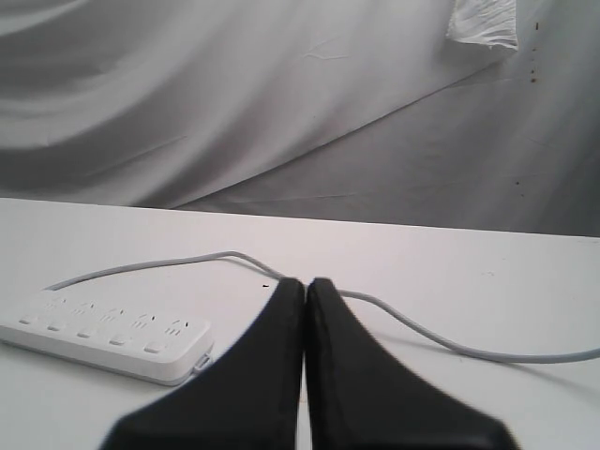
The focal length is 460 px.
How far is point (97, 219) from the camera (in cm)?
84.7
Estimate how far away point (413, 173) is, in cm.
116.0
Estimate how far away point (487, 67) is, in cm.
101.7
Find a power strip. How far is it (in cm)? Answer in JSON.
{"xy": [153, 346], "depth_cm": 43.3}
